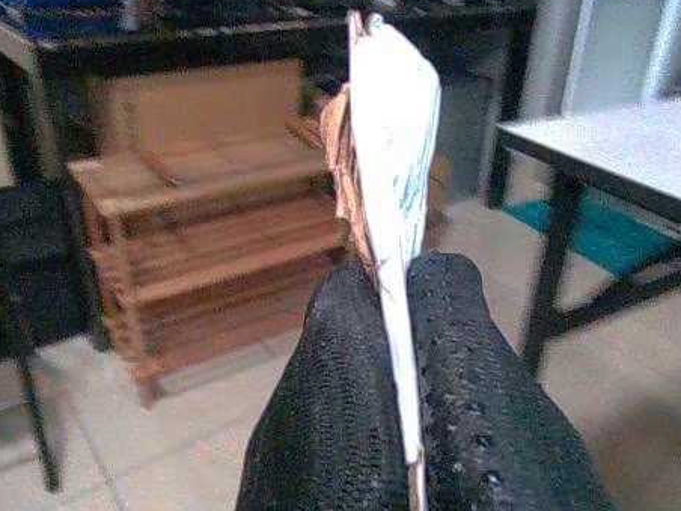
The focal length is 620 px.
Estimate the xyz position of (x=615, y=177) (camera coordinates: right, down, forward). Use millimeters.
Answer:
(245, -70, 544)

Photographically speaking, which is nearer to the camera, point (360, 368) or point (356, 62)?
point (360, 368)

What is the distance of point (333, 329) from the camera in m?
0.07

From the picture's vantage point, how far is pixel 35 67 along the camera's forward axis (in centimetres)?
106.0

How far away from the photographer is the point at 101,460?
1084 millimetres

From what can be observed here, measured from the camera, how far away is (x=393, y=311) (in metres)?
0.07

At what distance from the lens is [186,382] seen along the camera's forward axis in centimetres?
126.0

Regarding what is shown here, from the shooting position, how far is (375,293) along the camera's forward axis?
0.265 ft

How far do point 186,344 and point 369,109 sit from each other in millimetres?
1234

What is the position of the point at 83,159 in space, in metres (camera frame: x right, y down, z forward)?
(-0.507, -0.190, 1.195)

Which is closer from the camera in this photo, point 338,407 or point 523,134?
point 338,407

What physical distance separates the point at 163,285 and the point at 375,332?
1.07m

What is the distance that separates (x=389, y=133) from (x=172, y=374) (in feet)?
4.17

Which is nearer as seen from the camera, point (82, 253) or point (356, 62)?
point (356, 62)

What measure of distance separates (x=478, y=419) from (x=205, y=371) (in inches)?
50.70

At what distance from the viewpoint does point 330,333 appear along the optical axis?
2.90 inches

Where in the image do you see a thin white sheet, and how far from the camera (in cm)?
[393, 143], 9.2 cm

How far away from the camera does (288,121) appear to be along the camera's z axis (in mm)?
1340
